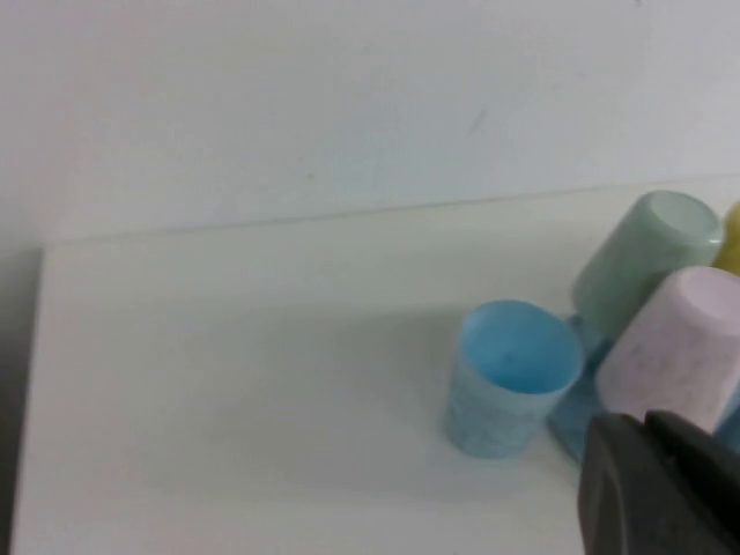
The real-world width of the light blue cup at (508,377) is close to 6.9 centimetres.
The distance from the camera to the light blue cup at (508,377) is 48.9 centimetres.
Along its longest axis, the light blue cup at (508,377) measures 10.4 centimetres.
